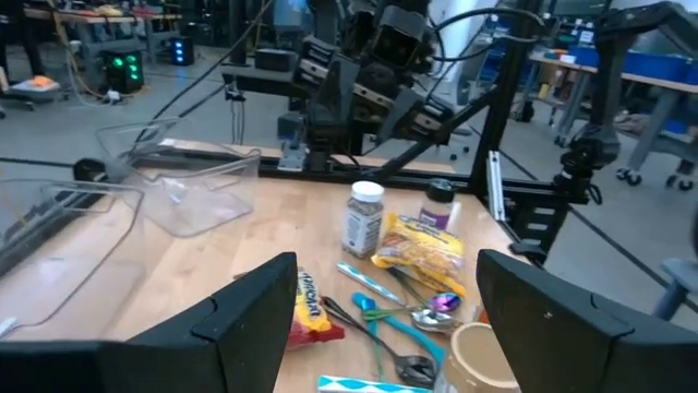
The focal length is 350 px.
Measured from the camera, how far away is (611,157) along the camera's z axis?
76.2 cm

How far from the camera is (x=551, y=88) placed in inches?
185.51

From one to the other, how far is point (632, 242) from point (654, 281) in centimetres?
40.6

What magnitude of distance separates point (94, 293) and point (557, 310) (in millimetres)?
489

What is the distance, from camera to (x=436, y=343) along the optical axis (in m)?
0.40

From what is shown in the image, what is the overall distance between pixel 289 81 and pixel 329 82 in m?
0.74

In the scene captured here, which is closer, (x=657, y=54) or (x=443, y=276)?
(x=443, y=276)

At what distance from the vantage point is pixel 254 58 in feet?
3.60

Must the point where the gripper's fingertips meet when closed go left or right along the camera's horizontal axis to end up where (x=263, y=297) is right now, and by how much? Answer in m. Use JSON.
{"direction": "left", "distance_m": 0.030}

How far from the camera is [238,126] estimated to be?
1.26m

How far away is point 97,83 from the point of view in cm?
389.5

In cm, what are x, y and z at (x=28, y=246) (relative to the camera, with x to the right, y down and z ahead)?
(-41.8, 6.0, 45.3)

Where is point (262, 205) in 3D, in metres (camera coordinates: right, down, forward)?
(-0.162, 0.011, 0.638)

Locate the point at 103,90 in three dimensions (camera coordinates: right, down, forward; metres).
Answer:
(-2.780, -1.227, 3.905)

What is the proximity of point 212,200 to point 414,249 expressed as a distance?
0.31 m

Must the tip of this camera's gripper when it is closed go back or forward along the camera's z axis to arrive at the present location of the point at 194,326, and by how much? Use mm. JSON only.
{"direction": "back", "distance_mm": 48}

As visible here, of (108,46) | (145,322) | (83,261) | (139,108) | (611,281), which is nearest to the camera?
(145,322)

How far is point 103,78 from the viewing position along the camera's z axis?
3.95m

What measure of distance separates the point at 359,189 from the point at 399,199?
9.42 inches

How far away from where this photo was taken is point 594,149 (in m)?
0.76

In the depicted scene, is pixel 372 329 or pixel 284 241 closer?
pixel 372 329

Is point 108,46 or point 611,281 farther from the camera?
point 108,46

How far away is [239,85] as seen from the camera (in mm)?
1099

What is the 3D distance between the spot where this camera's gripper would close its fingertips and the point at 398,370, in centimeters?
29.8

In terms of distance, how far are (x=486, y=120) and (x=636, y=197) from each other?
3.31m

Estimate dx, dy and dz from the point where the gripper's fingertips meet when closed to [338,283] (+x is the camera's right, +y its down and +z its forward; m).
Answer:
(-0.028, 0.094, 0.369)

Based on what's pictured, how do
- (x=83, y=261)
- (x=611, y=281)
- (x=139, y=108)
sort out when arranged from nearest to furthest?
(x=83, y=261)
(x=611, y=281)
(x=139, y=108)
